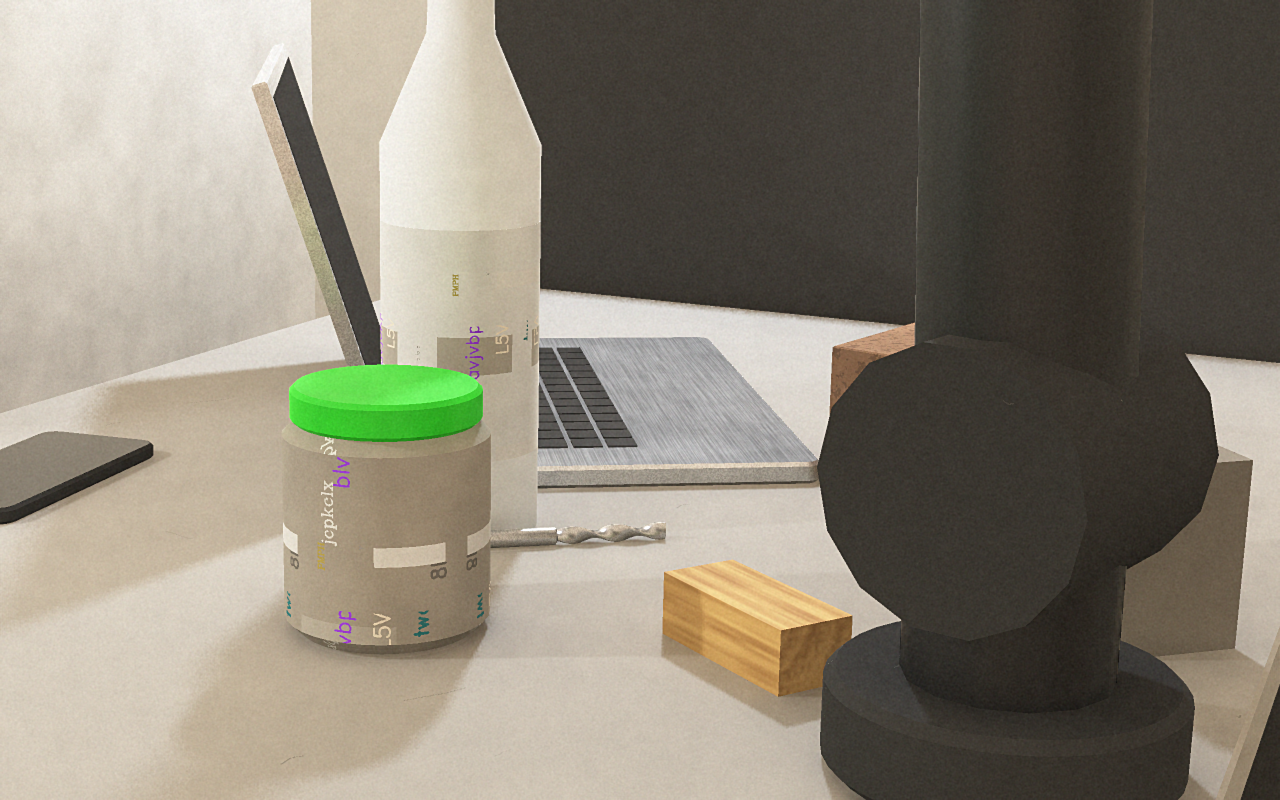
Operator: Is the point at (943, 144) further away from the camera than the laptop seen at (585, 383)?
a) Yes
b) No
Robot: b
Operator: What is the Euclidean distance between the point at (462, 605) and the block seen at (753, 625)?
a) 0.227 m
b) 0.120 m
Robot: b
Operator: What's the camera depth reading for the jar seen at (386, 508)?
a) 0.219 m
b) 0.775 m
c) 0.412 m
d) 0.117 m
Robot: b
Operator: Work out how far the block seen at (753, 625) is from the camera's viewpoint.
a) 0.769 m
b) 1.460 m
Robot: a
